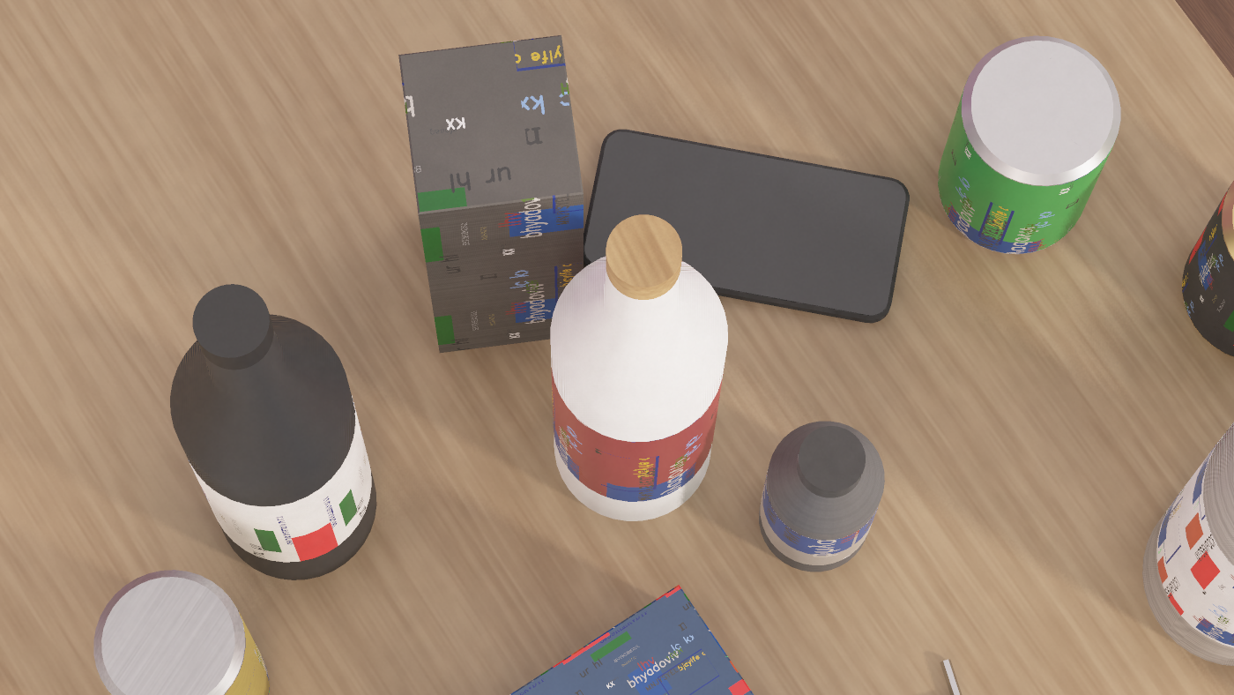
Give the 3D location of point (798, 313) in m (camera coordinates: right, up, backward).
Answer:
(0.089, 0.017, -1.557)

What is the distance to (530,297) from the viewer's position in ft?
4.861

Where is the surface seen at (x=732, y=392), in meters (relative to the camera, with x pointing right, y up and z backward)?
(0.056, -0.022, -1.545)

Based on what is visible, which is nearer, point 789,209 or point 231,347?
point 231,347

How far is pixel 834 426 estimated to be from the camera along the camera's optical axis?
56.00 inches

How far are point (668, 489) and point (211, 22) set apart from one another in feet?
1.127

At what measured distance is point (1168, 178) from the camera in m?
1.578

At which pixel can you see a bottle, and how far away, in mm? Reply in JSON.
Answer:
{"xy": [273, 437], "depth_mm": 1315}

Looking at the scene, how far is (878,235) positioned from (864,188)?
1.00 inches

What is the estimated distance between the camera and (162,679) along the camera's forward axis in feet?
4.525

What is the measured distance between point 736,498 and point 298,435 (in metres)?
0.284

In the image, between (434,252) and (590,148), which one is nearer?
(434,252)

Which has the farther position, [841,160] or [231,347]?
[841,160]

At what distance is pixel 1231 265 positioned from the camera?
4.794 feet

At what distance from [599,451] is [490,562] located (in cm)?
13.3

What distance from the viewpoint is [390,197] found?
1.571m

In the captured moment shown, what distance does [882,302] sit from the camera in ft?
5.086

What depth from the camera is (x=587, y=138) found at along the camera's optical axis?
5.188ft
